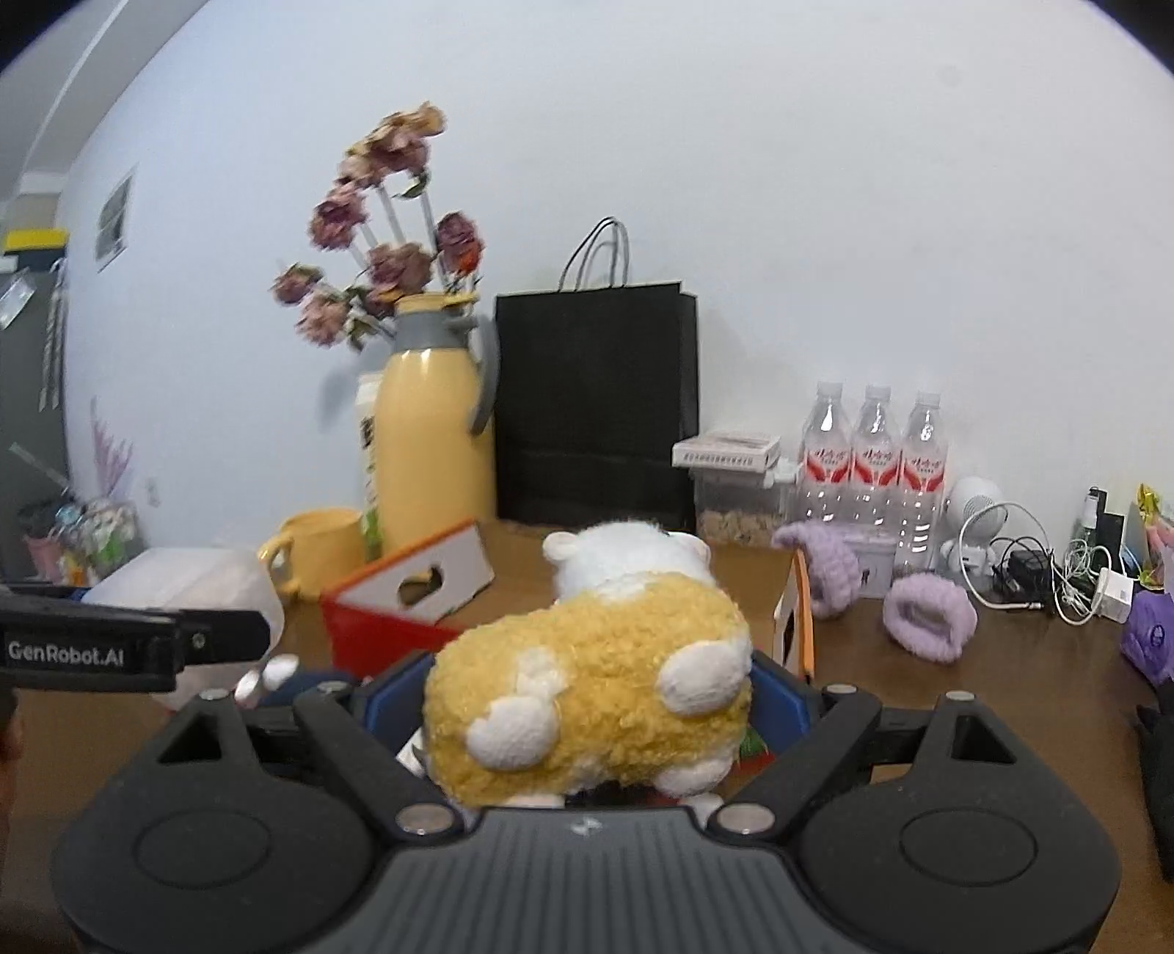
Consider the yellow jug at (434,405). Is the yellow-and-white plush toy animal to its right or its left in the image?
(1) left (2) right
(2)
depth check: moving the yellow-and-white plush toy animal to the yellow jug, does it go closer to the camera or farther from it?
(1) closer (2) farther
(2)
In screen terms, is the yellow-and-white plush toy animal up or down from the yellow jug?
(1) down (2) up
(1)
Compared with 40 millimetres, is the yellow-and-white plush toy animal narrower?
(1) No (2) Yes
(1)
